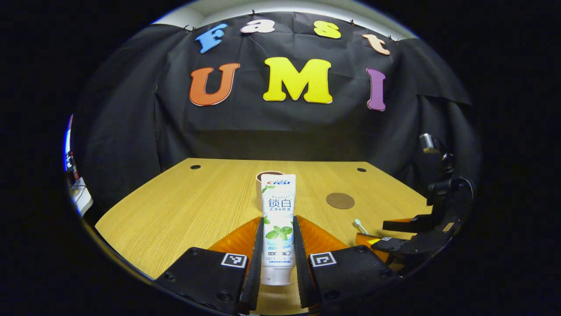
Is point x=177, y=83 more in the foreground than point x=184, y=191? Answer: no
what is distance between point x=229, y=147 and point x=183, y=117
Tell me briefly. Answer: The distance is about 33.1 centimeters.
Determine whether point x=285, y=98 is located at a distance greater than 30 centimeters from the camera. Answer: yes
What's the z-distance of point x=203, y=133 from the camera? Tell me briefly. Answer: Its depth is about 62.2 centimeters.
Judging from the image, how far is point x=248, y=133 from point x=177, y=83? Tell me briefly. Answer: The distance is about 56.3 centimeters.
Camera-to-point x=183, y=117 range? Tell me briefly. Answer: I'd estimate 58.4 centimeters.
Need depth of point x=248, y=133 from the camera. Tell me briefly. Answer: Roughly 63.5 centimeters.
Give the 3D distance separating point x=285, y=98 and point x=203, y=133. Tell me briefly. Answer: About 44.9 centimeters, straight-line.
